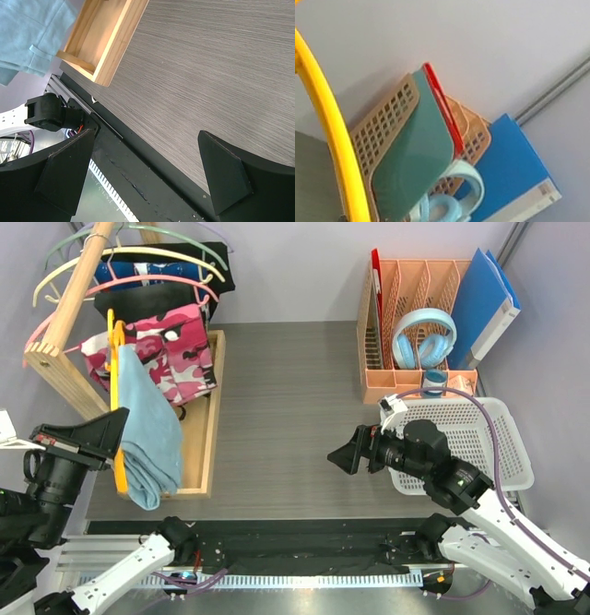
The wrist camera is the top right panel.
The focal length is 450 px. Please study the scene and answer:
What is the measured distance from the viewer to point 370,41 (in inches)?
35.42

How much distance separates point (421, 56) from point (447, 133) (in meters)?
0.232

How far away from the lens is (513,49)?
1050mm

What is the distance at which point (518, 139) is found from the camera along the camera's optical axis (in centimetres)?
107.1

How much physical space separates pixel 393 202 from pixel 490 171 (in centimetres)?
28.8

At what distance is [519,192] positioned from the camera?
3.341ft

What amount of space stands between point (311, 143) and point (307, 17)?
308 millimetres

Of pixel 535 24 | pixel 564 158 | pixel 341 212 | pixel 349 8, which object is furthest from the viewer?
pixel 564 158

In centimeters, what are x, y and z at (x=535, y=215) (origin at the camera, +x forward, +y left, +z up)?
(109.2, -22.3, -25.2)

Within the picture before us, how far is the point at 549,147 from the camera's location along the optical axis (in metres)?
1.144

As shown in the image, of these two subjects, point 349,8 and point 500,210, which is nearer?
point 349,8

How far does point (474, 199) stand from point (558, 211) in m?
0.210

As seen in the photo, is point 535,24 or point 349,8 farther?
point 535,24

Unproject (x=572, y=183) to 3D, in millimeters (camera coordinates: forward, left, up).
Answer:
(1068, -297, -169)

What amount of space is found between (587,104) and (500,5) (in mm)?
348

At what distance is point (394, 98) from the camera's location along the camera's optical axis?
37.51 inches

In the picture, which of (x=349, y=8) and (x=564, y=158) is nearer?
(x=349, y=8)

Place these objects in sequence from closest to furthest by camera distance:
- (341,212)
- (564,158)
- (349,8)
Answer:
(349,8)
(341,212)
(564,158)

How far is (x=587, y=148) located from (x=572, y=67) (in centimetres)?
20.8

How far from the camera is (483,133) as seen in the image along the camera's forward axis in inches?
42.13

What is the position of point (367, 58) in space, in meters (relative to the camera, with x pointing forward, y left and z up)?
(0.923, 0.153, 0.107)

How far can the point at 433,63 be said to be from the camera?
0.996 metres

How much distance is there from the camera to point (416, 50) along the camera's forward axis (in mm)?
956
